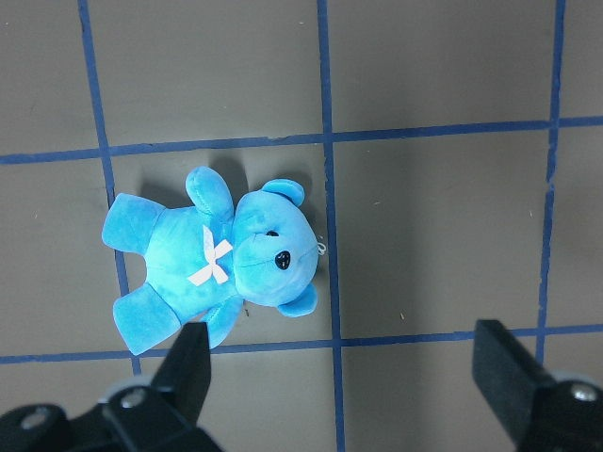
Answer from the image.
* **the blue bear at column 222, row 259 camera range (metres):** 0.413
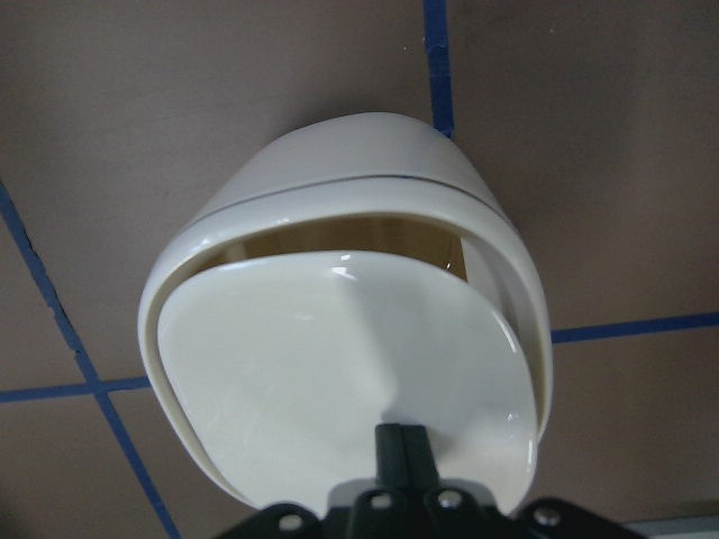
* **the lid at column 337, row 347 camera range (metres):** 0.149
